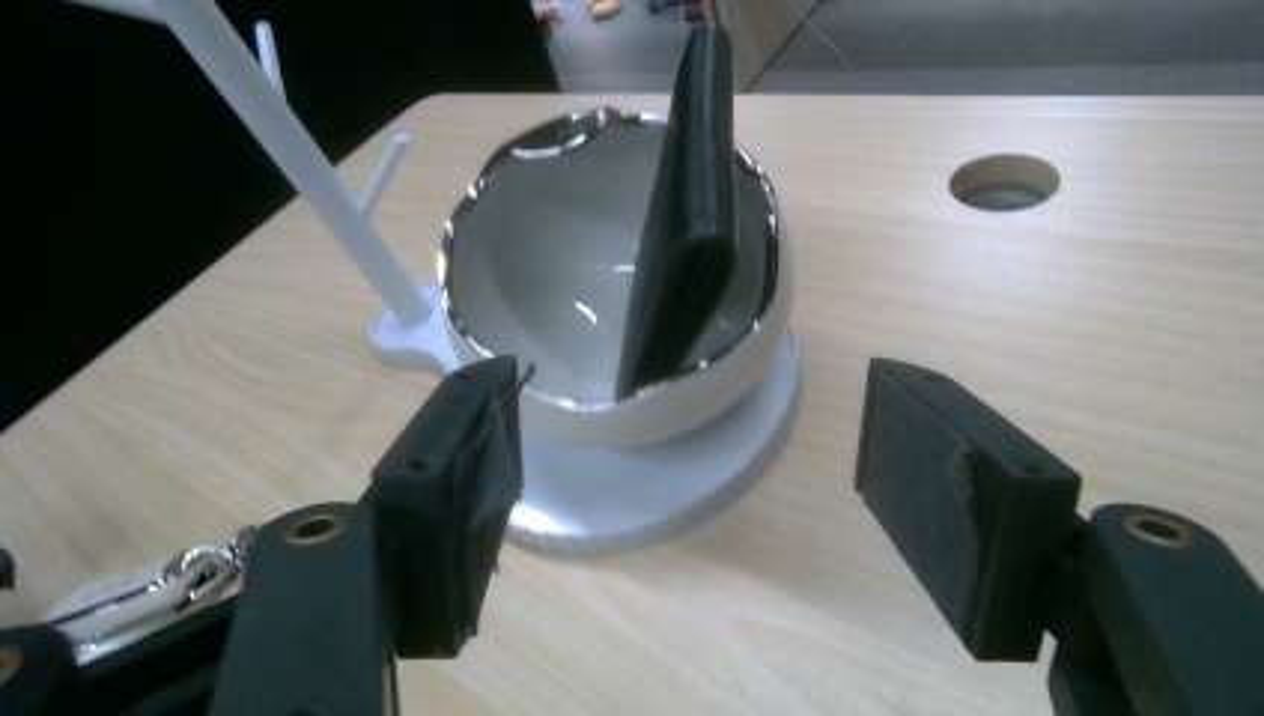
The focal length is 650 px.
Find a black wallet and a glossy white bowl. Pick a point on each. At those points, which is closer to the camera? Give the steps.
Black wallet: at (687, 210), depth ≈ 16.8 cm
Glossy white bowl: at (657, 410), depth ≈ 21.7 cm
Comparison: 16.8 < 21.7
Closer to the camera: black wallet
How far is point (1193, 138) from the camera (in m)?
0.316
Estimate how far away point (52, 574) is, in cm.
34.4
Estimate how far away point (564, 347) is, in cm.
27.6
